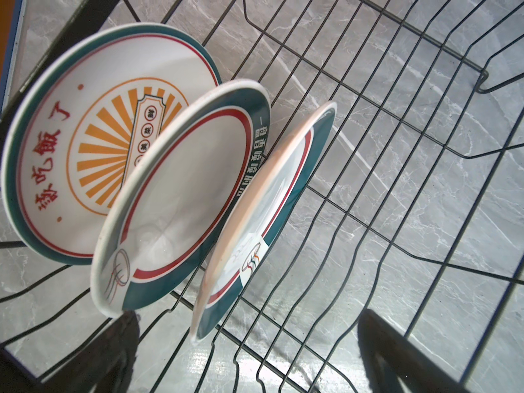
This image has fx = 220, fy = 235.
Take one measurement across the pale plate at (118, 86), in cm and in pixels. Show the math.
Physical span ≈ 13.9 cm
Opposite edges: (18, 234), (167, 26)
Apparent span = √((167 - 18)² + (234 - 26)²) = 256 px
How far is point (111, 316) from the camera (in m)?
0.130
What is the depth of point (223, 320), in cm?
25.4
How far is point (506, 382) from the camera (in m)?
0.241
